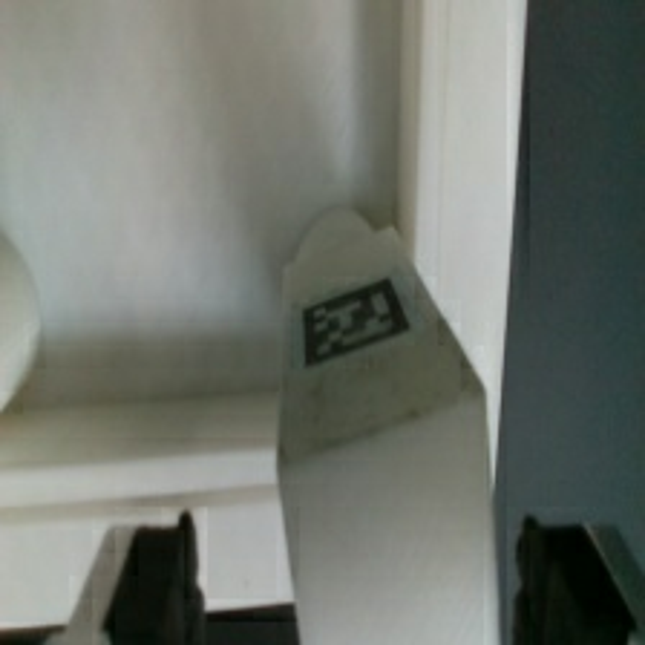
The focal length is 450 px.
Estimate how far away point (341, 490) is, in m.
0.067
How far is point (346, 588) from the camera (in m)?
0.070
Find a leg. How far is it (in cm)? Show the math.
Location: (390, 433)
Endpoints: (281, 435), (485, 423)
Size in pixels = √((485 - 281)² + (435 - 423)²) = 204 px
Real size ≈ 3.1 cm
Distance = focal length × real size / size in pixels = 450 × 3.1 / 204 = 6.8 cm
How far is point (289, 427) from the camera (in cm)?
7.3
